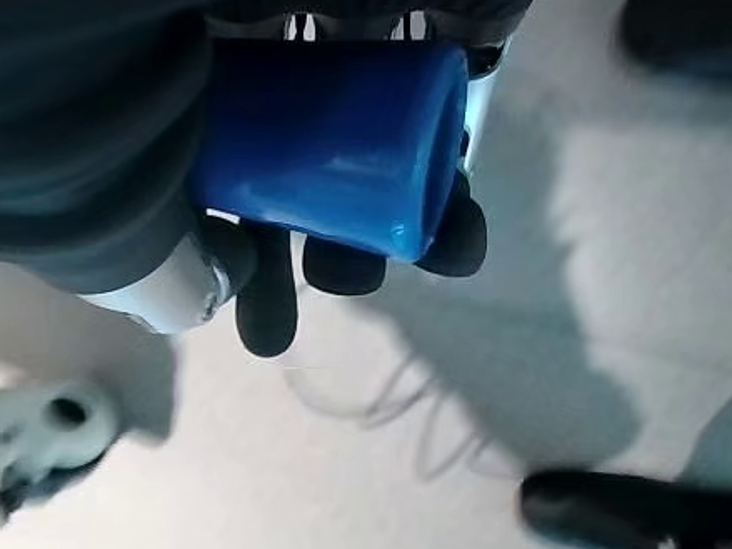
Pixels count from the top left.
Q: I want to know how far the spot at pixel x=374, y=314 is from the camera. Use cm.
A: 48.0 centimeters
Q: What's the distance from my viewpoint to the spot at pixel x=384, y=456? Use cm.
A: 50.2 centimeters
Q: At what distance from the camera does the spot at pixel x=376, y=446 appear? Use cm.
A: 50.1 centimeters
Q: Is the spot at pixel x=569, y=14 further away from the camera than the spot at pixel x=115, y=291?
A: yes
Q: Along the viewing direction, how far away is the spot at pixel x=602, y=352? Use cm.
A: 45.9 centimeters
